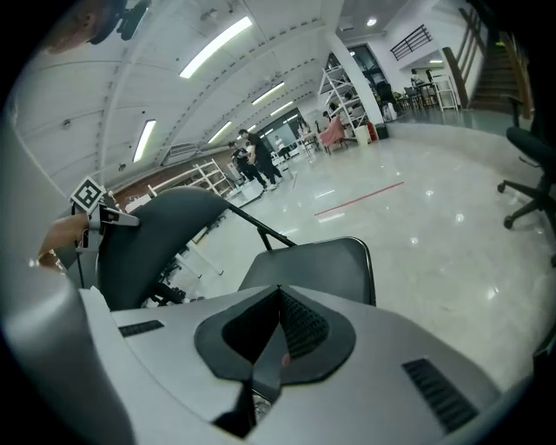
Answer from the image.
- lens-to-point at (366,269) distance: 24 centimetres
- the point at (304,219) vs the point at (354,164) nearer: the point at (304,219)
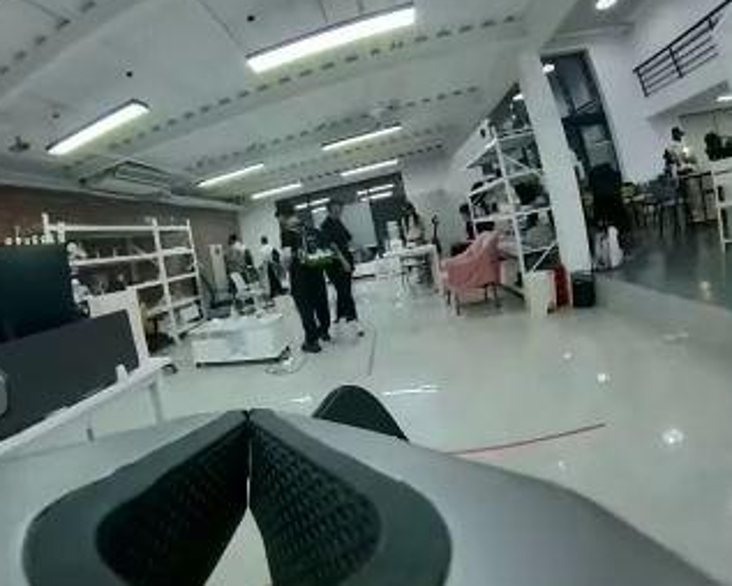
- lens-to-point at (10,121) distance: 189 centimetres
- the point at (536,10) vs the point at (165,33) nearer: the point at (165,33)
